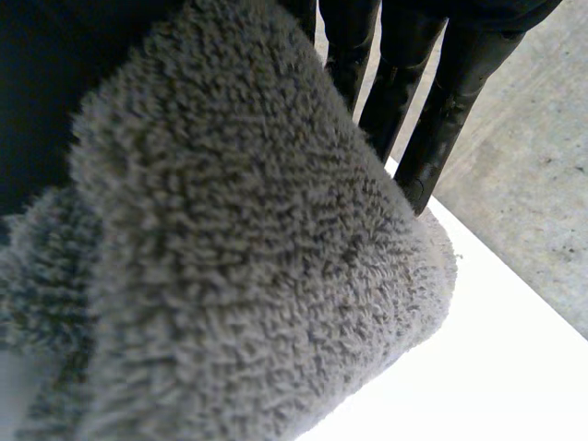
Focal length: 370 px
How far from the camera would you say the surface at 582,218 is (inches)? 20.4 inches
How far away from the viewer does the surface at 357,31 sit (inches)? 4.5 inches
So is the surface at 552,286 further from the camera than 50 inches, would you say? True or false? false
